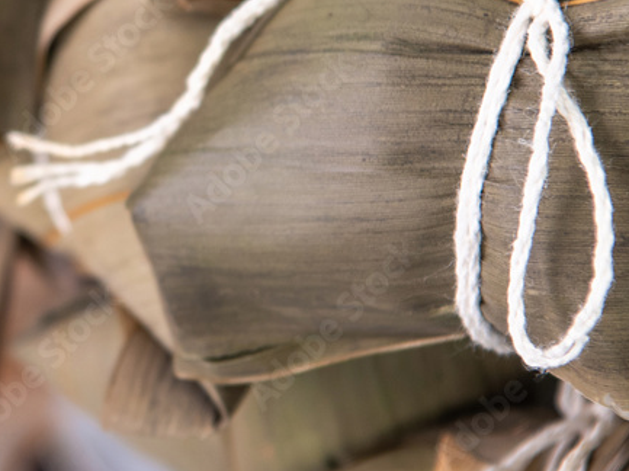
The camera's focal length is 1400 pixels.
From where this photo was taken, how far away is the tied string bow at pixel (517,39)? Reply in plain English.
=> The tied string bow at pixel (517,39) is at a depth of 17.1cm.
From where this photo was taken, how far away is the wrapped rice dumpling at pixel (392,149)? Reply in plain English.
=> The wrapped rice dumpling at pixel (392,149) is at a depth of 18.0cm.
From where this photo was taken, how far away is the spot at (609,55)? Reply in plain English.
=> The spot at (609,55) is at a depth of 17.1cm.
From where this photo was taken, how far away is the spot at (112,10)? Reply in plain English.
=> The spot at (112,10) is at a depth of 23.0cm.
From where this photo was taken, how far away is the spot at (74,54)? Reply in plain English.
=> The spot at (74,54) is at a depth of 23.6cm.
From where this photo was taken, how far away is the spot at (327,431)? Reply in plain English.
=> The spot at (327,431) is at a depth of 23.9cm.
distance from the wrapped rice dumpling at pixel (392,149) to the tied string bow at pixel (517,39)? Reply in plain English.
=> The 3D distance between the wrapped rice dumpling at pixel (392,149) and the tied string bow at pixel (517,39) comes to 2.2cm.
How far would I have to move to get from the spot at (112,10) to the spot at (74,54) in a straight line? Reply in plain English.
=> The distance from the spot at (112,10) to the spot at (74,54) is 1.2cm.
